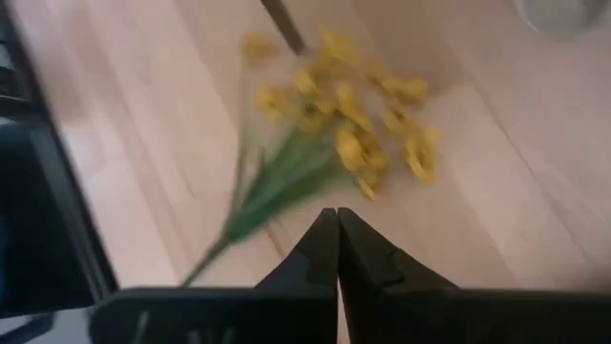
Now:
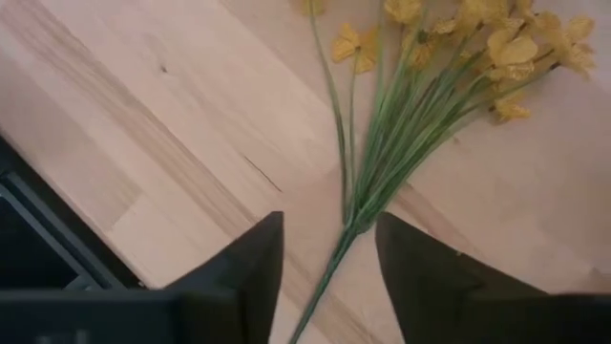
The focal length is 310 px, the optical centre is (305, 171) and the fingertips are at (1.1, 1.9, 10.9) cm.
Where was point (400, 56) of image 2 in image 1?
[294, 119]
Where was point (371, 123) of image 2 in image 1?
[263, 162]
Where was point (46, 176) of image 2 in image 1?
[62, 132]
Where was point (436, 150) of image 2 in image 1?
[306, 200]
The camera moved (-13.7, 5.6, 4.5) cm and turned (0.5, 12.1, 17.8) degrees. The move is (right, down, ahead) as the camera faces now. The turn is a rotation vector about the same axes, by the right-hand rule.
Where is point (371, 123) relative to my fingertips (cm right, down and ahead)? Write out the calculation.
Match in image 1: (263, 162)
Lens distortion: small
Without the rotation = (263, 162) rotated by (-0.5, -12.1, -17.8) degrees = (194, 189)
Disparity in x = 194 - 371 = -177 px
Pixels from centre = 194 - 305 = -111 px
Depth = (focal length × move right - pixels from centre × move ahead) / disparity = (310 × (-13.7) - (-111) × 4.5) / (-177) = (-4247 - (-499.5)) / (-177) = -3747.5 / (-177) = 21.2 cm
Right of the camera = (x - centre x) × depth / focal length = (371 - 305) × 21.2 / 310 = 4.5 cm
Down from the camera = (y - centre y) × depth / focal length = (123 - 171) × 21.2 / 310 = -3.3 cm
From the fingertips = (right, down, depth) - fingertips = (4.5, -3.3, 21.2) - (1.1, 1.9, 10.9) = (3.4, -5.2, 10.3) cm
Is that point where the fingertips would close? no
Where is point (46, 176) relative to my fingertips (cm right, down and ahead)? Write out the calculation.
Match in image 1: (62, 132)
Lens distortion: small
Without the rotation = (62, 132) rotated by (-0.5, -12.1, -17.8) degrees = (-66, 231)
Disparity in x = -66 - 46 = -112 px
Pixels from centre = -66 - 305 = -371 px
Depth = (focal length × move right - pixels from centre × move ahead) / disparity = (310 × (-13.7) - (-371) × 4.5) / (-112) = (-4247 - (-1669.5)) / (-112) = -2577.5 / (-112) = 23.0 cm
Right of the camera ≈ -19.5 cm
Down from the camera ≈ 0.4 cm
From the fingertips = (right, down, depth) - fingertips = (-19.5, 0.4, 23.0) - (1.1, 1.9, 10.9) = (-20.6, -1.5, 12.1) cm
Is that point where the fingertips would close? no
